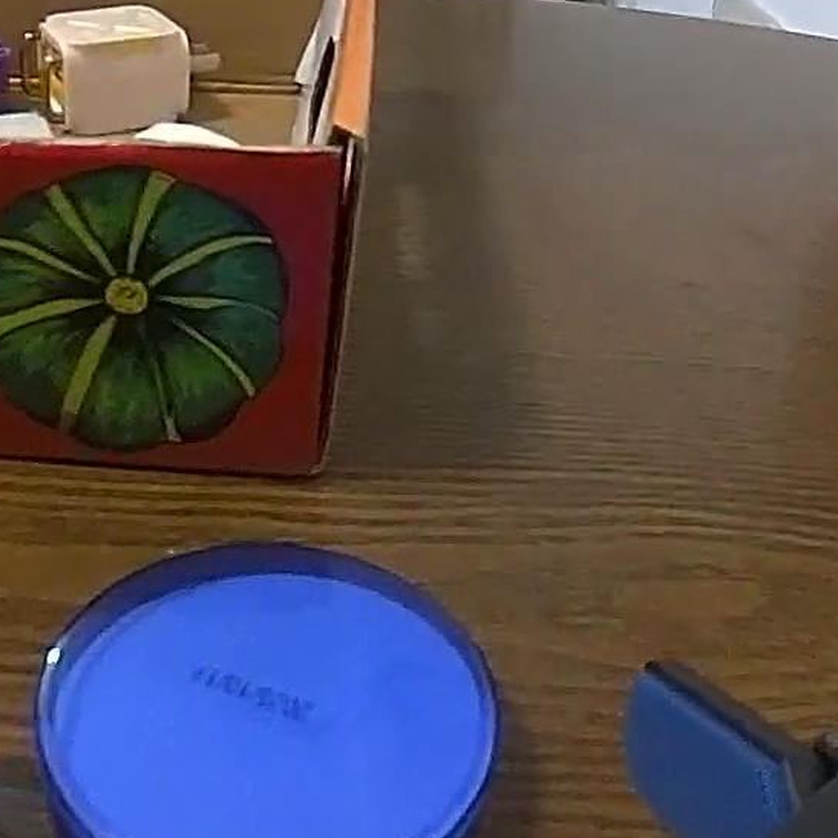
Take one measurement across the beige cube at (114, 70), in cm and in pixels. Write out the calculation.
Real size ≈ 4.9 cm
Opposite edges: (42, 78), (192, 63)
Apparent size = √((192 - 42)² + (78 - 63)²) = 151 px
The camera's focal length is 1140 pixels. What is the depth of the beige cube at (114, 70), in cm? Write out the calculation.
Distance = focal length × real size / apparent size = 1140 × 4.9 / 151 = 37.0 cm
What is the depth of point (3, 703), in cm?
17.5
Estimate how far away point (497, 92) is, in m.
0.43
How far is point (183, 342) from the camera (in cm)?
20.5
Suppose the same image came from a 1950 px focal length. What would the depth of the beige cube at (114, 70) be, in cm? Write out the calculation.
Distance = focal length × real size / apparent size = 1950 × 4.9 / 151 = 63.3 cm
